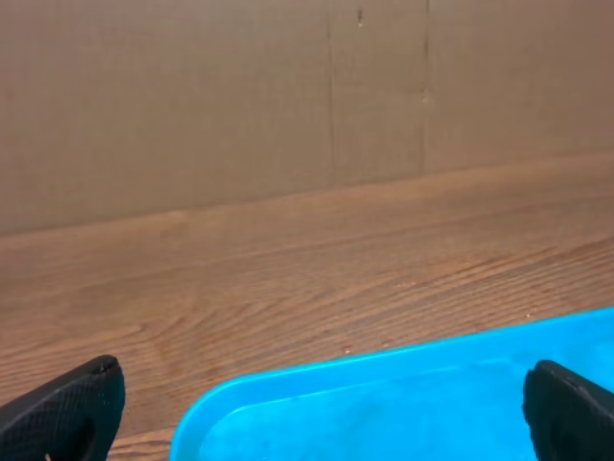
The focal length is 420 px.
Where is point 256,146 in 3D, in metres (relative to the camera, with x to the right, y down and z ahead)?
(-0.073, -0.122, 0.609)

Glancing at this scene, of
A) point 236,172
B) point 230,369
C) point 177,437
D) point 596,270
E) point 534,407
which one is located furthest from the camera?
point 236,172

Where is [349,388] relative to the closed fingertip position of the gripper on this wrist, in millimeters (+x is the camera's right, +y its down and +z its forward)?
(28, 82, 208)

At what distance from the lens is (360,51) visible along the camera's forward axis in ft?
1.89

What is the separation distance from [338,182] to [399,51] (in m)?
0.21

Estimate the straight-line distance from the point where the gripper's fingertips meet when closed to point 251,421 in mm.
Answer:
216

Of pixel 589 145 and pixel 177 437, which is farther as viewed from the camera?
pixel 589 145

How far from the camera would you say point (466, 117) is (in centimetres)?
64.6

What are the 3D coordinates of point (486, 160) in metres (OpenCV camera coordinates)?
(0.302, -0.117, 0.685)

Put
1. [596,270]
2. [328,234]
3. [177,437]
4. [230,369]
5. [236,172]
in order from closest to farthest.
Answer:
[177,437] → [230,369] → [596,270] → [328,234] → [236,172]

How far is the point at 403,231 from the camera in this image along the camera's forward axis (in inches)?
20.14

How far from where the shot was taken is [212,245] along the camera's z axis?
0.52 meters

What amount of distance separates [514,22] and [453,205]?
29.5 cm

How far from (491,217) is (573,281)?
150 mm

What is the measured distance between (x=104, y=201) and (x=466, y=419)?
54.4 centimetres

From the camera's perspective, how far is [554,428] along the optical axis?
0.08 meters

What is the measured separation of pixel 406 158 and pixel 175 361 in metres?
0.47

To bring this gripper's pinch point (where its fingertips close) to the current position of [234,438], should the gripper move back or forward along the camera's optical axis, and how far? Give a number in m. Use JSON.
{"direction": "forward", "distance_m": 0.178}

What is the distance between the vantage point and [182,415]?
11.84 inches

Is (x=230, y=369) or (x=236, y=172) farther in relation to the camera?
(x=236, y=172)

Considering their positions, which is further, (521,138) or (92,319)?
(521,138)

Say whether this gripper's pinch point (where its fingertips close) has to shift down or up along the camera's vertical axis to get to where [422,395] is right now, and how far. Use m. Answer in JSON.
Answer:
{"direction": "down", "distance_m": 0.083}

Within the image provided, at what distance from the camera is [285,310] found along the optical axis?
1.301 ft

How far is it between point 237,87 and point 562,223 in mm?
455

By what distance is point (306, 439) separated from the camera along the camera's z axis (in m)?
0.27

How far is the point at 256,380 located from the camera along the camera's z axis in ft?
0.98

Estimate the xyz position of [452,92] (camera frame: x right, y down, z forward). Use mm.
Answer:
(222, -211, 625)
